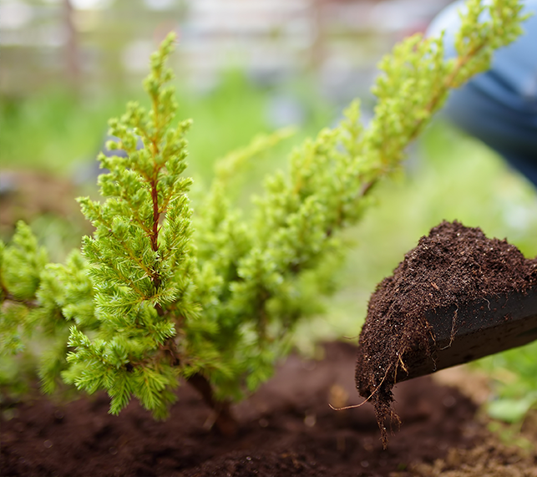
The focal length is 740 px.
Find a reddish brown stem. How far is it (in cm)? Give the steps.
Pixel: (216, 406)
Opposite edges: (194, 374), (235, 435)
Span in the image = sqrt((235 - 194)**2 + (435 - 374)**2) = 73 px
Real span ~ 5.2 cm
Distance from the camera = focal length * real span / span in the image = 740 * 5.2 / 73 = 52.7 cm
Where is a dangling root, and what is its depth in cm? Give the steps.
Pixel: (368, 397)
Opposite edges: (334, 410), (391, 367)
Span in the image = sqrt((391 - 334)**2 + (410 - 367)**2) = 71 px
Real span ~ 4.1 cm
Distance from the camera = focal length * real span / span in the image = 740 * 4.1 / 71 = 42.7 cm
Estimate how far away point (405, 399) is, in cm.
59.8
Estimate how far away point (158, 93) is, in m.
0.397
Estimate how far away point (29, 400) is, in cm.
53.6
